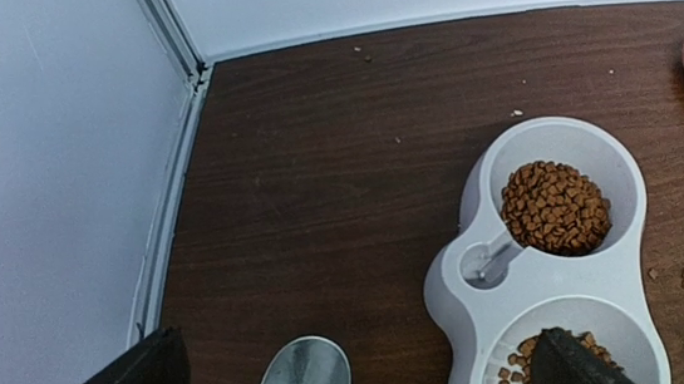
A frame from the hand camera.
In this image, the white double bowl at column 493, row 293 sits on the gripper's right.
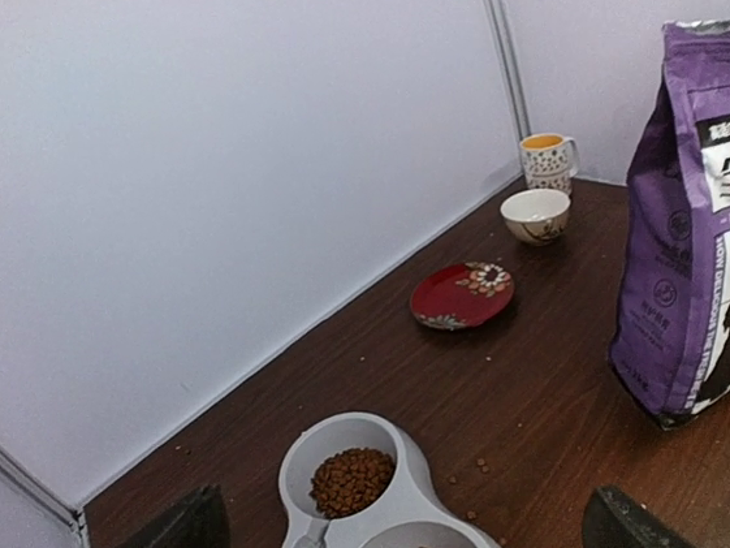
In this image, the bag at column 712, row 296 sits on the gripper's right.
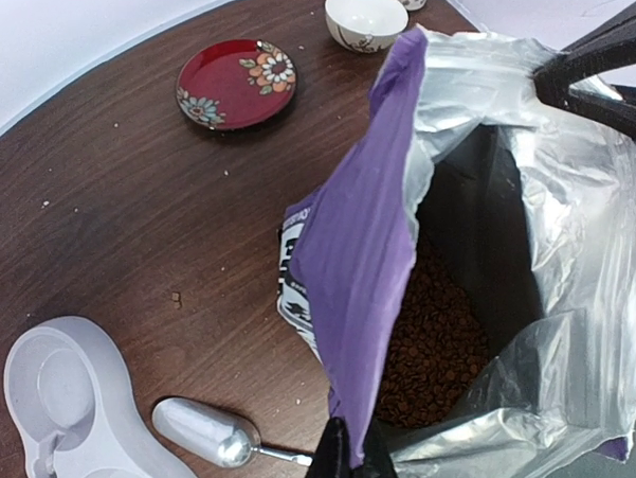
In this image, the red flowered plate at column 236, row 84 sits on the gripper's left.
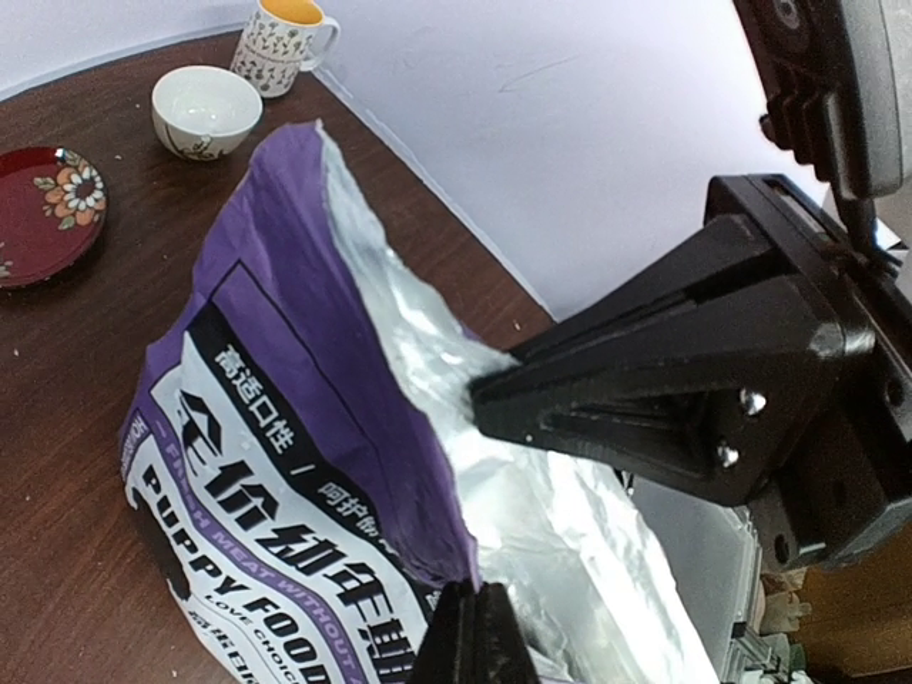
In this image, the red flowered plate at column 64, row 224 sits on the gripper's left.
